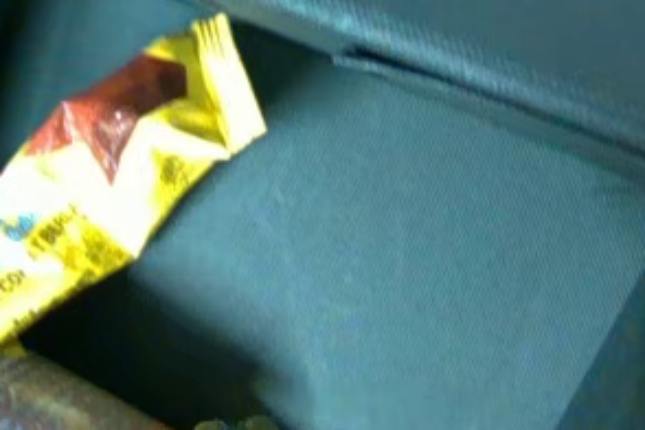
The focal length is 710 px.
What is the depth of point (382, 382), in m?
0.20
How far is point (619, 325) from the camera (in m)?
0.17
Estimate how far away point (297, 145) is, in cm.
19.8
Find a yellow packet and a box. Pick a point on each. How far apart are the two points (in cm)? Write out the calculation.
Yellow packet: at (62, 222), depth: about 19.3 cm
Box: at (485, 281), depth: about 18.5 cm
Gap across the image: about 11.3 cm
Depth gap = 19.3 - 18.5 = 0.8 cm
Distance = sqrt(gap across the image^2 + depth gap^2) = sqrt(11.3^2 + 0.8^2) = 11.3 cm
